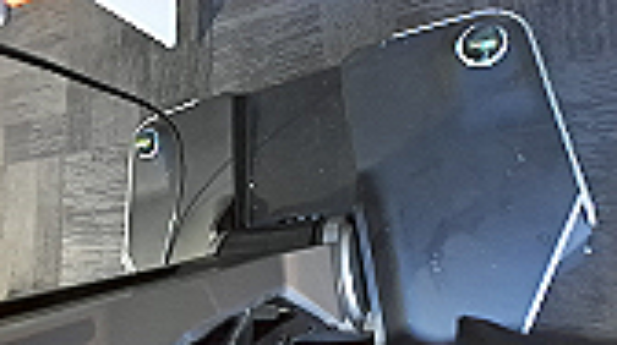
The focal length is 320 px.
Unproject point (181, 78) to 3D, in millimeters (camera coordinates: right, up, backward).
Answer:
(-297, 243, -806)

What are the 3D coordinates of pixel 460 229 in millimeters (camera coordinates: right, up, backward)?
(185, -62, -367)

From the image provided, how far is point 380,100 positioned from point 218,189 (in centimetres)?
27.8

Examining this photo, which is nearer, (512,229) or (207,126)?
(512,229)

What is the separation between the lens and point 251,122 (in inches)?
22.12

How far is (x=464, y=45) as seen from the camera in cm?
39.8

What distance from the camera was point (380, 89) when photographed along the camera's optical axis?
44.3 cm

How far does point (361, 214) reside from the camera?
37.6cm

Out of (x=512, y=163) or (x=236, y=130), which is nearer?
(x=512, y=163)

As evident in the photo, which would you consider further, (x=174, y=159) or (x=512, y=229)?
(x=174, y=159)

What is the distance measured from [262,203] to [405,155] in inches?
8.85

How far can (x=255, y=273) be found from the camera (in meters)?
0.218

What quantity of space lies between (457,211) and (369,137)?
143 mm

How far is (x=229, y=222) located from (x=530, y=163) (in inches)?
15.32

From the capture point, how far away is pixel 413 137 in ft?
1.347

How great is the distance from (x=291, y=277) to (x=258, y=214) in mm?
245

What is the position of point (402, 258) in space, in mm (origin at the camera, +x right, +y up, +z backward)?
(122, -100, -383)

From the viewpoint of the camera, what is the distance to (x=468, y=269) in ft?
1.166

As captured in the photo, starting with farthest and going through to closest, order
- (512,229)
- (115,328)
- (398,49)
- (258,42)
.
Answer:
(258,42)
(398,49)
(512,229)
(115,328)

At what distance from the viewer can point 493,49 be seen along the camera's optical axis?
0.382 metres

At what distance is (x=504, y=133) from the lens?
370 millimetres

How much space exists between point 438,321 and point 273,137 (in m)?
0.350

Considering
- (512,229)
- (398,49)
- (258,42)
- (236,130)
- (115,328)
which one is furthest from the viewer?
(258,42)
